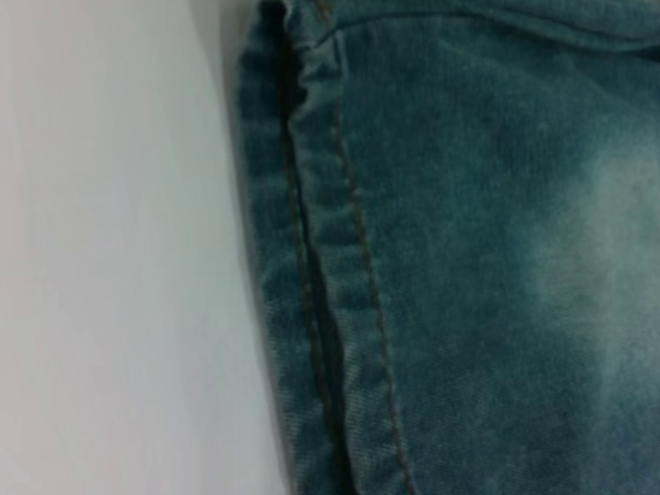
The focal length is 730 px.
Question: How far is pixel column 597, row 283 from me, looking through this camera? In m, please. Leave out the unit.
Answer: 0.252

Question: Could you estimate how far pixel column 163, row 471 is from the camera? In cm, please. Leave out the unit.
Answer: 15.8

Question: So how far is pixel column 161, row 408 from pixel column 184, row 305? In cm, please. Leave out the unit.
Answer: 2.3

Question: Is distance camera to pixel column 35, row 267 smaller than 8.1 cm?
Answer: no

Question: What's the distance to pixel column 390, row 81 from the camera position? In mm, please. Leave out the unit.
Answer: 205

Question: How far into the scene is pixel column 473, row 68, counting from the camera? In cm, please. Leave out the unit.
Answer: 22.1

